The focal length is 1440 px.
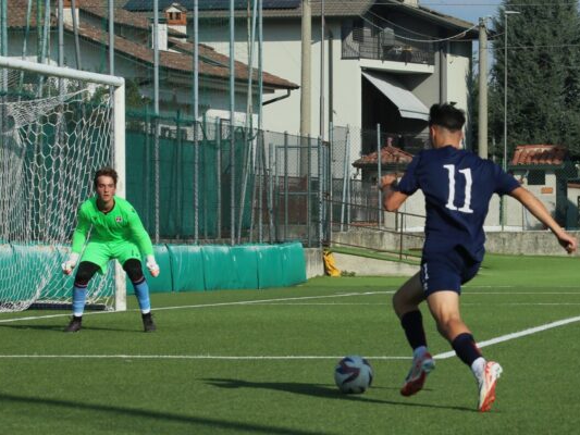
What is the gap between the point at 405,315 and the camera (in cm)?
935

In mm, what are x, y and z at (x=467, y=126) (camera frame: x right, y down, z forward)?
(9191, -4708, 74775)

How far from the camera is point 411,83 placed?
71079mm

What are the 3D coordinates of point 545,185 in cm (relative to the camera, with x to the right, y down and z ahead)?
(1006, -126, 5678)

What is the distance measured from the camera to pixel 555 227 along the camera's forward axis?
29.5 feet

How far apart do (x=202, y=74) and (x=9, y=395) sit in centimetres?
2402

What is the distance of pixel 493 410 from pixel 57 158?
555 inches

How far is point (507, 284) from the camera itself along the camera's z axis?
3020 cm

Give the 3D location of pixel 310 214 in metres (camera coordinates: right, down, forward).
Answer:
(0.47, -0.06, 32.97)

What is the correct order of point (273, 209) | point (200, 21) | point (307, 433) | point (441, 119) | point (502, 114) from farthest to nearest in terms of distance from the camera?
1. point (502, 114)
2. point (200, 21)
3. point (273, 209)
4. point (441, 119)
5. point (307, 433)

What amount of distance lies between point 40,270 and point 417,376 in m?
12.1

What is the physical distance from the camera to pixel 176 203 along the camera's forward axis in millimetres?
26838

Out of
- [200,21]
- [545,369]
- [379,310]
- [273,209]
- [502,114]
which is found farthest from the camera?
[502,114]

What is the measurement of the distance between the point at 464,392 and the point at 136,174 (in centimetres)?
1670

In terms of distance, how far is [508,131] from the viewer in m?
79.0

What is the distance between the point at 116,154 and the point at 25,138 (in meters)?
3.32

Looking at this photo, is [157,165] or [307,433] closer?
[307,433]

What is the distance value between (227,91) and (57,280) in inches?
597

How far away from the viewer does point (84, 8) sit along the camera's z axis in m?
36.0

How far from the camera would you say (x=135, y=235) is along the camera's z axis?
48.8 feet

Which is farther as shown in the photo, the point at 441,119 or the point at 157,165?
the point at 157,165

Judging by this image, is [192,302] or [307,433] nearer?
[307,433]

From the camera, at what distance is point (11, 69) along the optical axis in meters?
16.9
